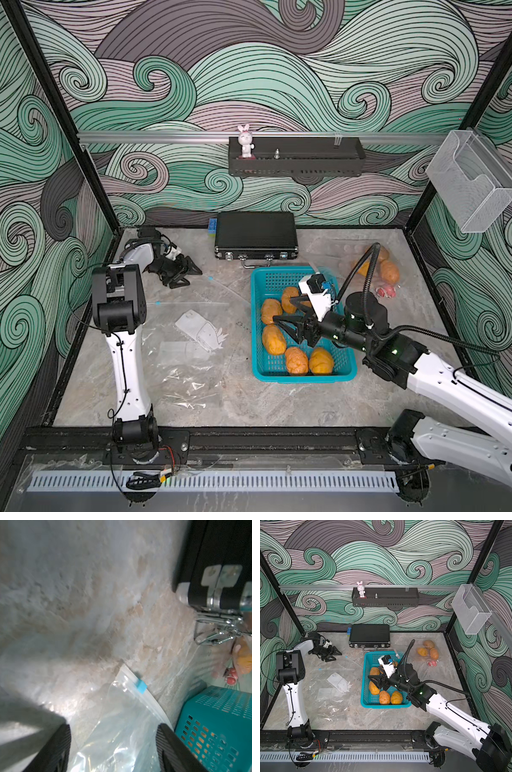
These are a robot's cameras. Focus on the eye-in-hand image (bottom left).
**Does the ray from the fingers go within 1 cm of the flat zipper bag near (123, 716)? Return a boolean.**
False

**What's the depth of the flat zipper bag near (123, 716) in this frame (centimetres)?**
14.4

